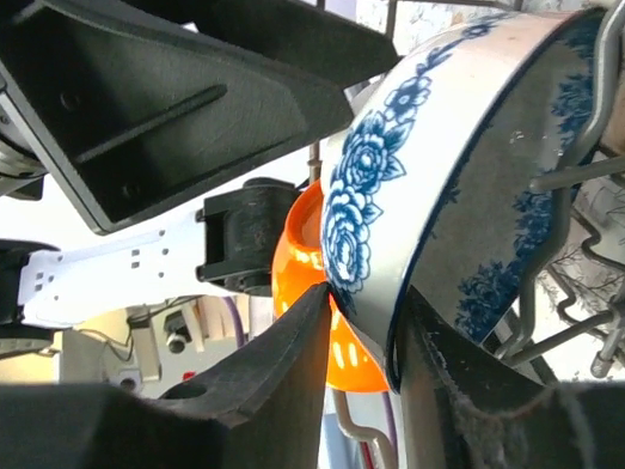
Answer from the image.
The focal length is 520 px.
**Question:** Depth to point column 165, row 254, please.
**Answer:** Approx. 0.418 meters.

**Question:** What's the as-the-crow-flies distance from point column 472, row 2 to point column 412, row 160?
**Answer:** Approx. 0.211 meters.

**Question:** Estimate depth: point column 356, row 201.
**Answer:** Approx. 0.123 meters.

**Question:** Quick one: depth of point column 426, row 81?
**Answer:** Approx. 0.115 meters.

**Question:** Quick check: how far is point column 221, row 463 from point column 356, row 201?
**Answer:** Approx. 0.080 meters.

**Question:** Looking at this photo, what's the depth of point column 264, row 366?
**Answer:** Approx. 0.087 meters.

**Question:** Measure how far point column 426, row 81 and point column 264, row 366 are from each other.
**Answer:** Approx. 0.071 meters.

